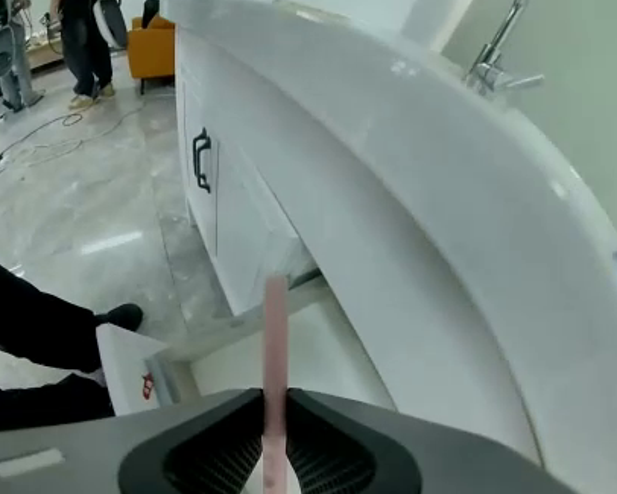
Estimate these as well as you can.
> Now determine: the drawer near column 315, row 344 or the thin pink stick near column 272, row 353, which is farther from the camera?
My answer is the drawer.
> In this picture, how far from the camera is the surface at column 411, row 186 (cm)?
9.1 cm from the camera.
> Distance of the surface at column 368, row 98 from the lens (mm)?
Roughly 92 mm.
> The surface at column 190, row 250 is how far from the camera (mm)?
It's roughly 839 mm from the lens.
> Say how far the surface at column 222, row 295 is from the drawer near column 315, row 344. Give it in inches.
Around 24.1 in.
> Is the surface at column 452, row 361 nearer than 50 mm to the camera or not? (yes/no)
no
